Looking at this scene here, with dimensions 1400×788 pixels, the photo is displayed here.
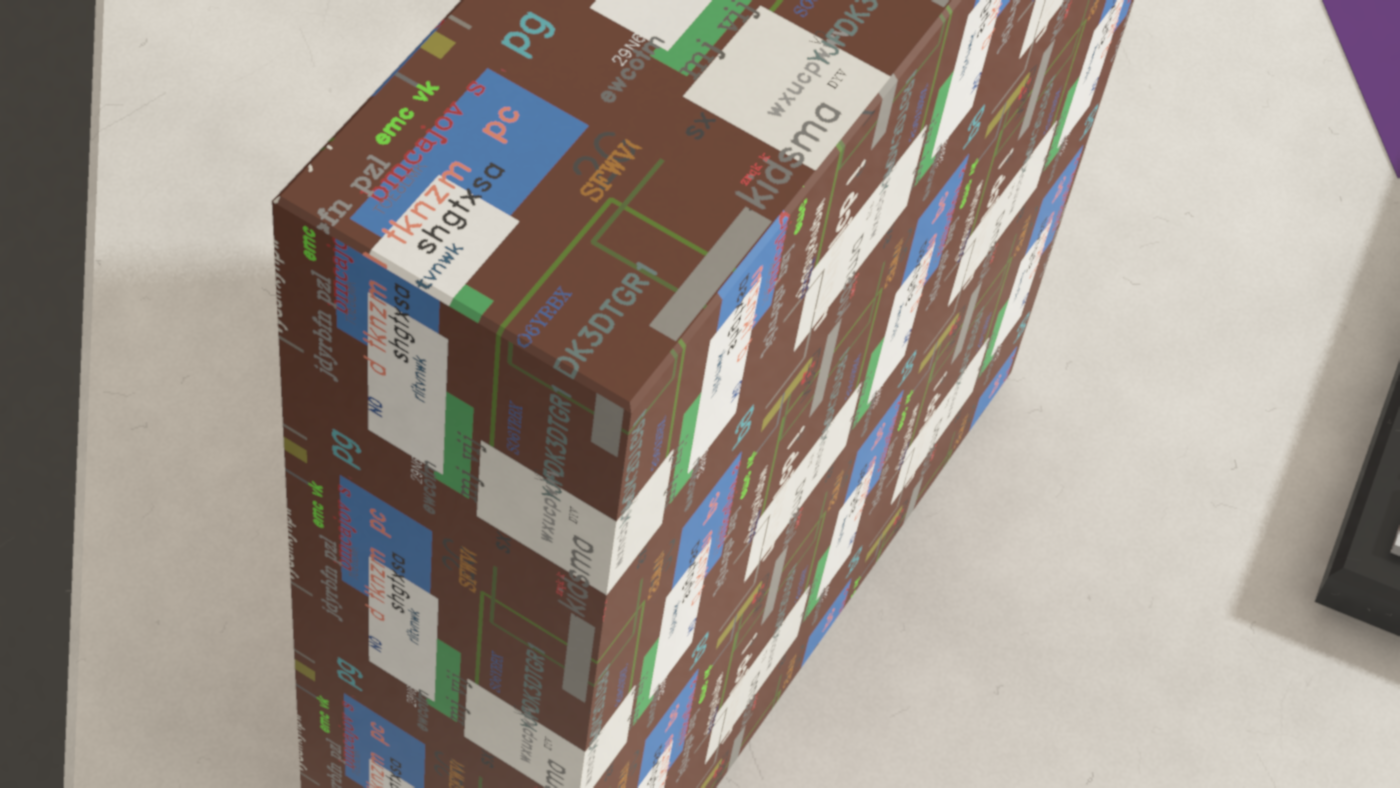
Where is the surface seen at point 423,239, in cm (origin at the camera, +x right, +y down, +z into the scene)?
(-3.4, -1.9, 35.6)

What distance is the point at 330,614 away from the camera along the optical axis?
43.8 cm

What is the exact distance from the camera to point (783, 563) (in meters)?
0.483

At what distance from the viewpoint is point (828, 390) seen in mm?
442

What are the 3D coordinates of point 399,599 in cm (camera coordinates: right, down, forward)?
(-4.3, 3.0, 42.0)

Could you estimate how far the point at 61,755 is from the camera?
1251mm

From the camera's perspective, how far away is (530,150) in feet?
1.196

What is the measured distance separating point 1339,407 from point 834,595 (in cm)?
12.5

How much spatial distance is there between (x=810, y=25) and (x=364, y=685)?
0.439ft

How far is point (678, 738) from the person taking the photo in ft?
1.577

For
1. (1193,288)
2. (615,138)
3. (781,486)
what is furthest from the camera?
(1193,288)

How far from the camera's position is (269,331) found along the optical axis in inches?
23.10

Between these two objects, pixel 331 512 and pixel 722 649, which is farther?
pixel 722 649

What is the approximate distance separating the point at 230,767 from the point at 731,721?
0.094 metres

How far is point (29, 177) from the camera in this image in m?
1.416

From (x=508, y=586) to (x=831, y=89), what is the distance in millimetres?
81

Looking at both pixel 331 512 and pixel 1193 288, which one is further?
pixel 1193 288

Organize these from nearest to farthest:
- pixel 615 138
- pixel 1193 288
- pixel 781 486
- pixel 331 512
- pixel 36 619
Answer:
pixel 615 138, pixel 331 512, pixel 781 486, pixel 1193 288, pixel 36 619

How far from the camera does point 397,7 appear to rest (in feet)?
2.086

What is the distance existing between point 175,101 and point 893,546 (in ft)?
0.592

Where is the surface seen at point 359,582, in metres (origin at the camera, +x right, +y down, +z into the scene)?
(-0.050, 0.027, 0.423)

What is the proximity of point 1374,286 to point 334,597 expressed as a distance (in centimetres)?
27.7

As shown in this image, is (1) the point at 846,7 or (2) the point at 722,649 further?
(2) the point at 722,649
